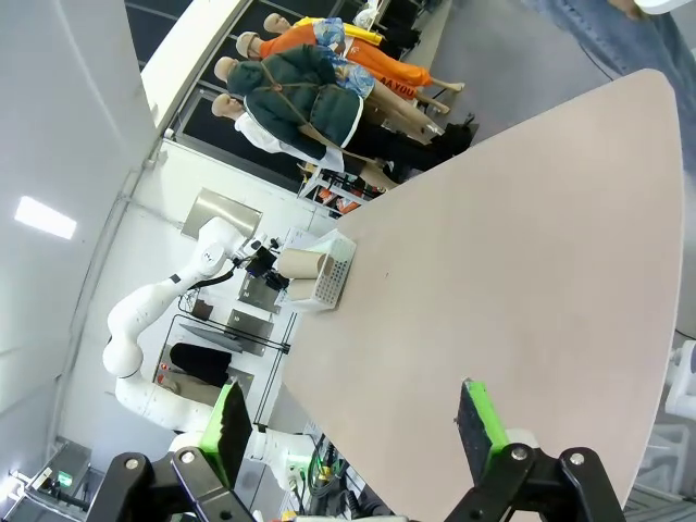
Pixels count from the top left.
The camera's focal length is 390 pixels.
How far away from the viewer does pixel (432, 115) sit?
The depth is 3.15 m.

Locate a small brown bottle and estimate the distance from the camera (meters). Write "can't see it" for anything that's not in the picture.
can't see it

Depth estimate for pixel (224, 45), please.
The camera is 4.19 m from pixel (224, 45).

Where in the image can you see the basket? Write "can't see it" for anything that's not in the picture.
(327, 283)

